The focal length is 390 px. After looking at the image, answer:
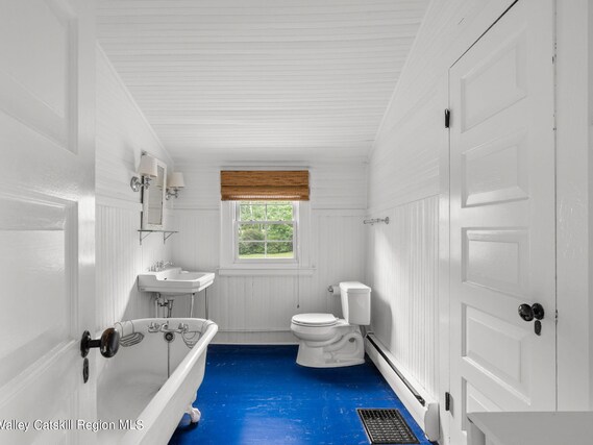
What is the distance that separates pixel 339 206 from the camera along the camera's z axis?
436cm

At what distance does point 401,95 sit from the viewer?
301 centimetres

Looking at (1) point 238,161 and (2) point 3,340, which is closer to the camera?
(2) point 3,340

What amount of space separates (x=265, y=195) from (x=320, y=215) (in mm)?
655

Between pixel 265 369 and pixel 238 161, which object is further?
pixel 238 161

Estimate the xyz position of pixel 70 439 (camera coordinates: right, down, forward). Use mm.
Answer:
(-544, 521, 914)

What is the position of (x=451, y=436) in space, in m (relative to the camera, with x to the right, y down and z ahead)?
(0.81, 1.11, 2.05)

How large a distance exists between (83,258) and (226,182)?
3306mm

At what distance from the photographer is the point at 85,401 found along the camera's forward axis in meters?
1.02

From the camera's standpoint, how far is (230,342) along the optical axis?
4286mm

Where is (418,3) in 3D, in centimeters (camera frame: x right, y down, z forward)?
(74, -133, 239)

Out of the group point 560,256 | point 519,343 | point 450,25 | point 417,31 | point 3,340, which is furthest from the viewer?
point 417,31

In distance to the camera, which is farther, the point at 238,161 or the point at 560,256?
the point at 238,161

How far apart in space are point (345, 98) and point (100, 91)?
1846mm

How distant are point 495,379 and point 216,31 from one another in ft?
8.09

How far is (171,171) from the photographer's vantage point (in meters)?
4.20

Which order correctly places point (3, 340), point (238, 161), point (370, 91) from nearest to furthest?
point (3, 340) → point (370, 91) → point (238, 161)

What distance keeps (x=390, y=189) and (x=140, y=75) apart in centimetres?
222

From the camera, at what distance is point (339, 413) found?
8.82 feet

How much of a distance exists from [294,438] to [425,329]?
3.56 feet

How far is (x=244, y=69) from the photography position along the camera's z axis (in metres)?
2.82

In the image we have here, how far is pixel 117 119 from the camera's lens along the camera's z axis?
2877 mm

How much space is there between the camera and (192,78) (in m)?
2.92
